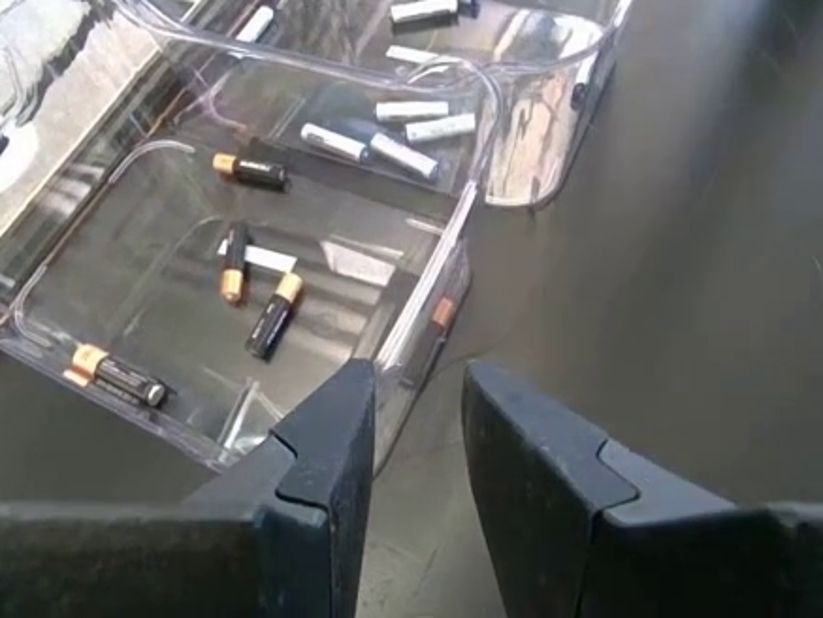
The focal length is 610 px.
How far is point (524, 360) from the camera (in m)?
0.279
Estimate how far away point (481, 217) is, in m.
0.319
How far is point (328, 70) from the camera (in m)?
0.273
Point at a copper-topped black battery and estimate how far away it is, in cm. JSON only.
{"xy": [238, 230], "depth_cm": 33.2}
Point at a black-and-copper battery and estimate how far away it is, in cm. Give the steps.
Position in the image: (275, 315)
Endpoints: (254, 355), (297, 276)
Size in the image = √((297 − 254)² + (355 − 276)²) = 90 px
Physical size ≈ 4.5 cm
Depth = focal length × physical size ÷ size in the image = 610 × 4.5 ÷ 90 = 30.5 cm
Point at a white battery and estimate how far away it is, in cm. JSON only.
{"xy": [447, 127], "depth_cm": 34.0}
